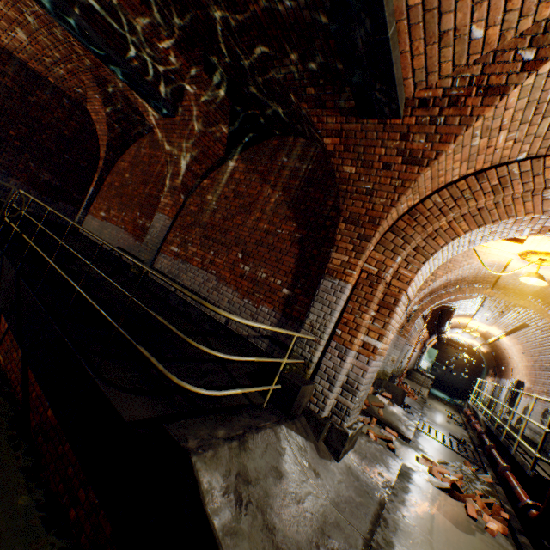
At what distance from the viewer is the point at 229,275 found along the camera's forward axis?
5.56 meters

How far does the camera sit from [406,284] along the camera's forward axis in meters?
3.91

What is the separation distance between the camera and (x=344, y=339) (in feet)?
13.1

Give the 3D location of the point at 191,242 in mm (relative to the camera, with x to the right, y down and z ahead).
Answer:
(-1963, -755, 6441)

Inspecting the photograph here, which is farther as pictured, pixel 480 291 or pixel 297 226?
pixel 480 291

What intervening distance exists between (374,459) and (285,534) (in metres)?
2.76

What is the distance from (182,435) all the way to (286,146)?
5426mm

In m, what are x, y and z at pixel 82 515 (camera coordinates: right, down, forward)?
(-1.85, 2.30, 2.63)

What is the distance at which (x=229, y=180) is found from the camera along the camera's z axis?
251 inches

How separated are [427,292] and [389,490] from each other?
625cm

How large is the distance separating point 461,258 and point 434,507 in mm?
5429

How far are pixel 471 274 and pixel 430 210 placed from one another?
5205 millimetres

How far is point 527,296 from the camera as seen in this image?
7684mm

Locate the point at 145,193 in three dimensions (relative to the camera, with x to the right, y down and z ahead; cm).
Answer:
(-380, -238, 807)

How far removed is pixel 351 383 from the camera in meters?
3.92

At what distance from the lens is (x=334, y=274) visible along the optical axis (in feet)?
13.8

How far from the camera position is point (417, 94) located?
3.18 meters

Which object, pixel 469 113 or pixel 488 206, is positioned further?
pixel 488 206

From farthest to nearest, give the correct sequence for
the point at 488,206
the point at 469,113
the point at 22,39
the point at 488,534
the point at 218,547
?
the point at 22,39
the point at 488,534
the point at 488,206
the point at 469,113
the point at 218,547

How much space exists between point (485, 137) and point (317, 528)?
14.6 ft

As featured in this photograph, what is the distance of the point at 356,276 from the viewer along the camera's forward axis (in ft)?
13.5

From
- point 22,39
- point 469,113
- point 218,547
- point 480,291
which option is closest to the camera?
point 218,547

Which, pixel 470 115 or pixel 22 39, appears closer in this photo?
pixel 470 115
